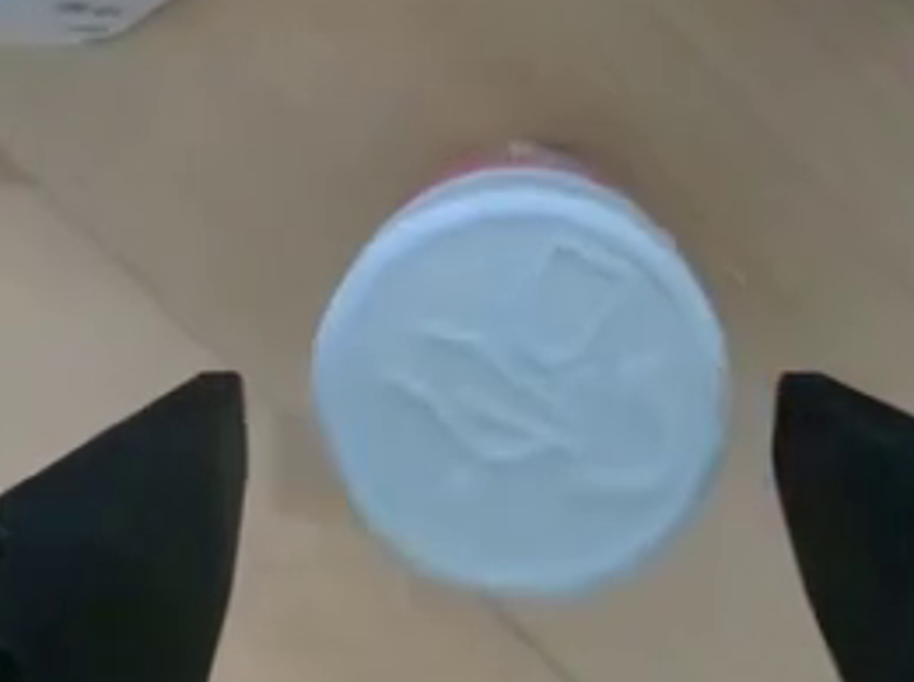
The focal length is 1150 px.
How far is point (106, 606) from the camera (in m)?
0.070
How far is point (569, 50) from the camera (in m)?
0.174
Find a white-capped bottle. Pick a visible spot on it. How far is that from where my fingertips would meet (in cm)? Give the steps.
Where the fingertips would meet: pixel (523, 414), depth ≈ 10.9 cm
White-capped bottle: pixel (520, 379), depth ≈ 10.5 cm
Ahead = object depth − fingertip depth = 10.5 − 10.9 = -0.4 cm
Right of the fingertips ≈ -0.1 cm
Down from the fingertips ≈ -0.4 cm
Distance = √(ahead² + right² + down²) = √((-0.4)² + (-0.1)² + (-0.4)²) = 0.6 cm
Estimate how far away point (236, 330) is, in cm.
18.6
